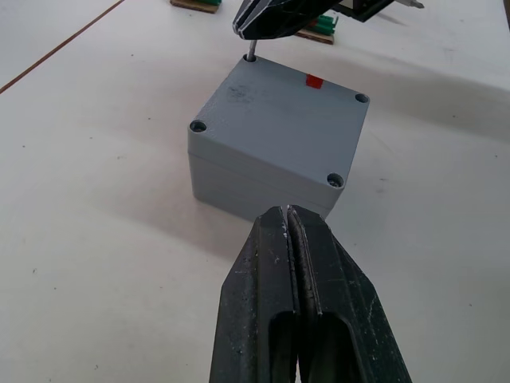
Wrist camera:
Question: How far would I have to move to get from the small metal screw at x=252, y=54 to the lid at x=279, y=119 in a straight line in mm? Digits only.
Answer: 49

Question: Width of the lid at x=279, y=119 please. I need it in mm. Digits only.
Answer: 74

